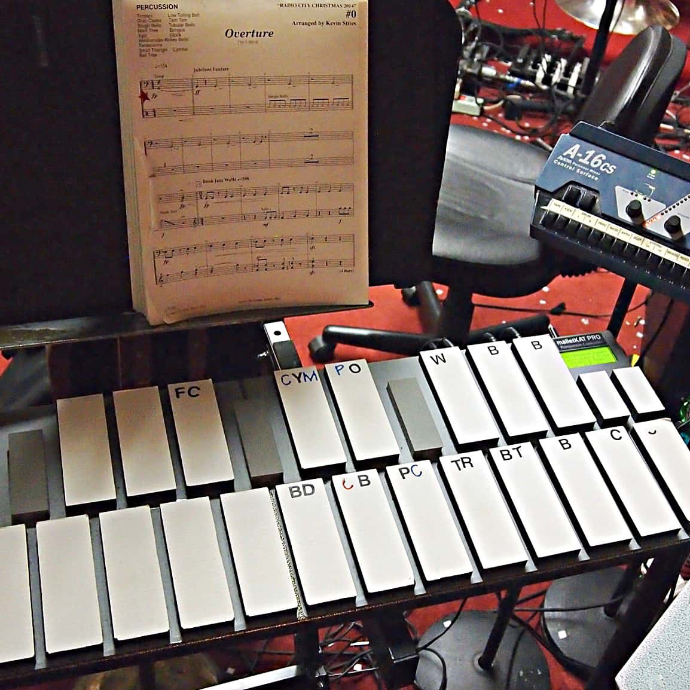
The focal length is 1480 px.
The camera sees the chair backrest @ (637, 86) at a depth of 2.60 m.
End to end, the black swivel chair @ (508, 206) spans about 0.90 m.
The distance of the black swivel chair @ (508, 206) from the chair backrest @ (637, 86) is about 0.39 m.
